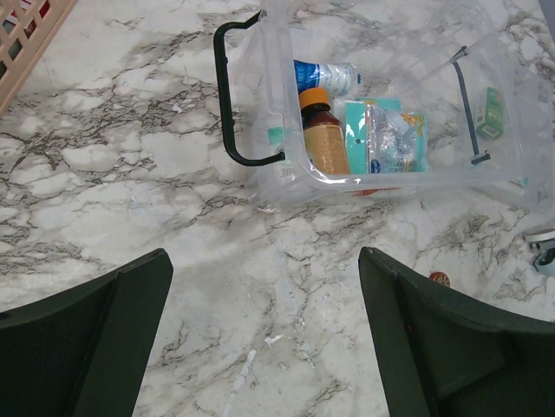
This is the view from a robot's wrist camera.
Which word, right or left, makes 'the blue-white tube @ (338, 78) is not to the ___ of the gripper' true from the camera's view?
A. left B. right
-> A
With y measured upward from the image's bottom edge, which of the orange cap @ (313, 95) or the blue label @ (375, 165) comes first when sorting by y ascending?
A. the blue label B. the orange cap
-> A
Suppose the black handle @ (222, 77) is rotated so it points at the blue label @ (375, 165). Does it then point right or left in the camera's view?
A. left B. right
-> B
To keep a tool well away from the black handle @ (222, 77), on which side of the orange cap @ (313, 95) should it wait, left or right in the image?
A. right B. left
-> A
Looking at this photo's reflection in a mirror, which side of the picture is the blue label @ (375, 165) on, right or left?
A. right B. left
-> B
